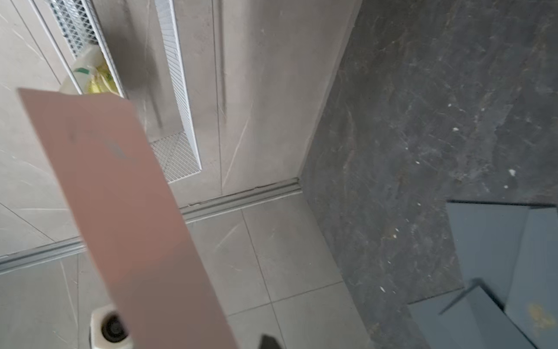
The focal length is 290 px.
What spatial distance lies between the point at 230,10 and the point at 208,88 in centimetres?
13.4

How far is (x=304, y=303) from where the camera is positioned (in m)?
0.771

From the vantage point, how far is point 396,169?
1.631 feet

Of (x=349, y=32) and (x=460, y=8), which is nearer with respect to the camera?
(x=460, y=8)

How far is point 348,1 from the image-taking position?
0.511 m

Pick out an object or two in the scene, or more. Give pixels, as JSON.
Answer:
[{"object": "sheet", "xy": [137, 237]}]

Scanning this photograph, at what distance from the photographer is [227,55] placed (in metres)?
0.488

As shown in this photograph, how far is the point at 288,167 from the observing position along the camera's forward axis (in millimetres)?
859

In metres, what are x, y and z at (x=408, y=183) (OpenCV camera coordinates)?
(0.182, 0.013, 0.481)

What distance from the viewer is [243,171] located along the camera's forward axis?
78.7 cm

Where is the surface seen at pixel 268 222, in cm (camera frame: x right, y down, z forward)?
(-3.9, 13.4, 86.8)

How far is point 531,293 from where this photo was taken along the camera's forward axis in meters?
0.351

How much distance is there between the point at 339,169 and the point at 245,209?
1.109 ft

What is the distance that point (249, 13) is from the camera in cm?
44.9

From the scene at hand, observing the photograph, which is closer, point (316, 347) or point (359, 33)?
point (359, 33)

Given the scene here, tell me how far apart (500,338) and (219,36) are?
516 mm

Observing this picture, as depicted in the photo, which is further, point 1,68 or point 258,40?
point 258,40

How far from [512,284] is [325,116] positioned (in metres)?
0.393
